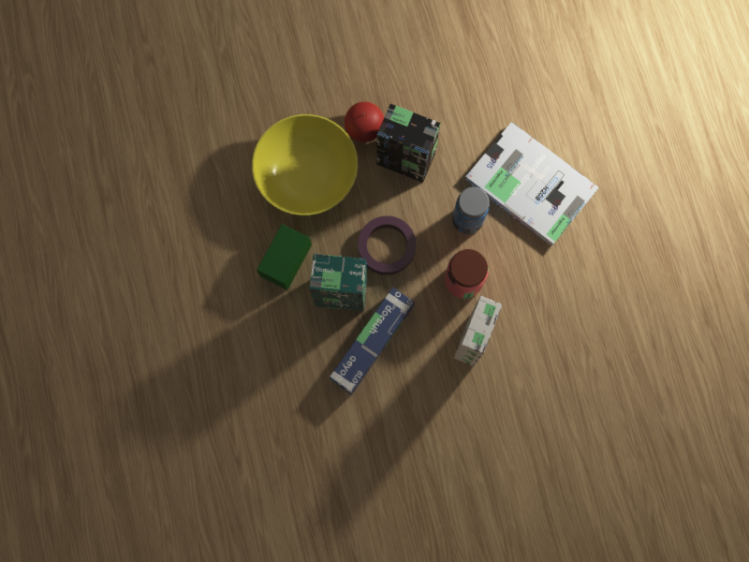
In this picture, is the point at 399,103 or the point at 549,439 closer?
the point at 549,439

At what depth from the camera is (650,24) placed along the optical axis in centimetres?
192.7

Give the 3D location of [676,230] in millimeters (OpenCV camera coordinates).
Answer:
(573, -95, 1837)

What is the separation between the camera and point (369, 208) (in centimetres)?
184.8

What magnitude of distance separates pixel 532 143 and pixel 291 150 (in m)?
0.46

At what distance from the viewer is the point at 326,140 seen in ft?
6.08

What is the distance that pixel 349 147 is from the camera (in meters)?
1.82

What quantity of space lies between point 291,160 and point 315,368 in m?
0.41

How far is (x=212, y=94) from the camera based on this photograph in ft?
6.23

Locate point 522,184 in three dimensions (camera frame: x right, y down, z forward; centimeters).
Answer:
(28.1, -18.4, 183.4)

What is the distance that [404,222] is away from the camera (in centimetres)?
181.7

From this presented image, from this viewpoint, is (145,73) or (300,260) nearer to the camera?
(300,260)

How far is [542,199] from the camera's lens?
1.83 m

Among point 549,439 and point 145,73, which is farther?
point 145,73

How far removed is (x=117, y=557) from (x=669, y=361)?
1059 mm

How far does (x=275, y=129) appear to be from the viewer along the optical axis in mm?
1827

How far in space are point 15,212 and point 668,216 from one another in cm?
124.5

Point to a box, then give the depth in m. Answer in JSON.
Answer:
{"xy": [477, 331], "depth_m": 1.626}
